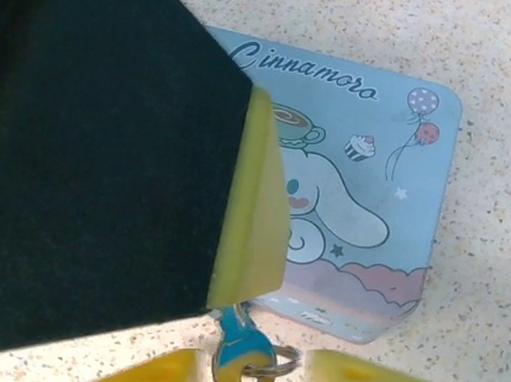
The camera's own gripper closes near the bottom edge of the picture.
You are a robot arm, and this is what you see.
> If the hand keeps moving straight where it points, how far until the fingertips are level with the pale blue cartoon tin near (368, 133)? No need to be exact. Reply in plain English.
Around 159 mm to go.
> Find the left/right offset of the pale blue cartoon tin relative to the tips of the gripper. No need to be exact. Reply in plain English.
Close to 57 mm to the right.
